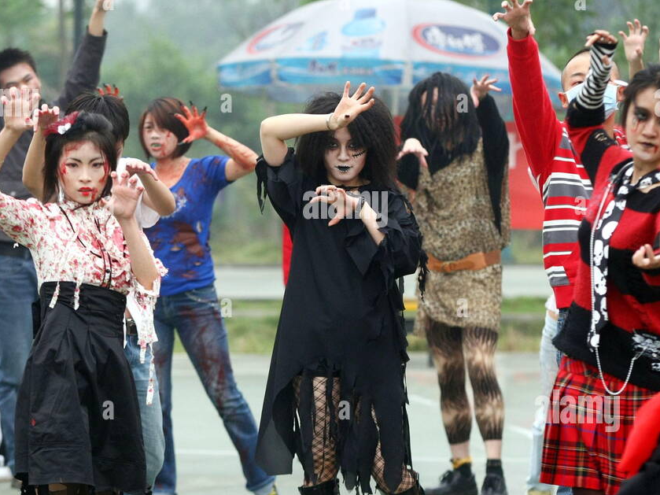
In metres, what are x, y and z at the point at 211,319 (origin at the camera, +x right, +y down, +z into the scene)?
(-0.56, 0.34, 12.75)

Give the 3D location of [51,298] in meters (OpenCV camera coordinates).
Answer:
(-0.96, 0.18, 9.32)

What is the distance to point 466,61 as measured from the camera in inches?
1016

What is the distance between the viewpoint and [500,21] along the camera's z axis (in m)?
9.78

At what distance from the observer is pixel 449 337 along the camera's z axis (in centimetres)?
1355

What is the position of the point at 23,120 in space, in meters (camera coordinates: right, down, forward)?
(-1.04, -0.43, 9.16)

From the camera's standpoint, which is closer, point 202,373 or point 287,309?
point 287,309

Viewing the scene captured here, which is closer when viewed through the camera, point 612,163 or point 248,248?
point 612,163

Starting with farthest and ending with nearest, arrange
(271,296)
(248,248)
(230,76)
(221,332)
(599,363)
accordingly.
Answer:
1. (248,248)
2. (271,296)
3. (230,76)
4. (221,332)
5. (599,363)

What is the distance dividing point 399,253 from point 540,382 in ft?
38.1

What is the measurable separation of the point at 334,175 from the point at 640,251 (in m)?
1.87

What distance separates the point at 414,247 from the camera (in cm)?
955

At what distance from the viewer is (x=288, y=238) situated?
12.4m

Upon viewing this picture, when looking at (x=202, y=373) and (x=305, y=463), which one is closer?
(x=305, y=463)

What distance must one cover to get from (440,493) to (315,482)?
155 inches

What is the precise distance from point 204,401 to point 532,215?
620 cm

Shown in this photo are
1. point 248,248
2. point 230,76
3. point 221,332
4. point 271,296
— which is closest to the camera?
point 221,332

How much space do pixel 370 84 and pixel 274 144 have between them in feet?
56.5

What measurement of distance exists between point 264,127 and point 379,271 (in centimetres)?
65

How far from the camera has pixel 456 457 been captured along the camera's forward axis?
13444 mm

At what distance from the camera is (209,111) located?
66.8m

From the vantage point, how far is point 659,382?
849 cm

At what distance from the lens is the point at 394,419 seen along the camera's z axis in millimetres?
9422
